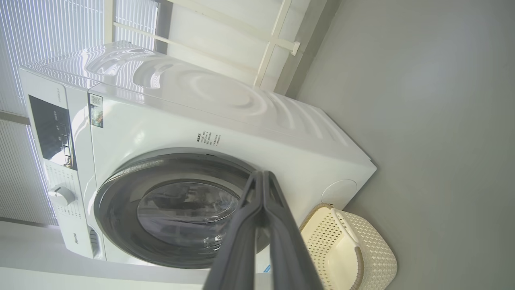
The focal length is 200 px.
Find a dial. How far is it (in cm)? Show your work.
Pixel: (60, 195)
Opposite edges: (54, 186), (68, 204)
Span in the image = √((68 − 54)² + (204 − 186)²) = 23 px
Real span ≈ 5.7 cm
Distance from the camera = focal length × real span ÷ span in the image = 200 × 5.7 ÷ 23 = 49.6 cm
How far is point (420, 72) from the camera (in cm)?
51.6
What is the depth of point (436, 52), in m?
0.483
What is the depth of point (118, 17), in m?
1.144
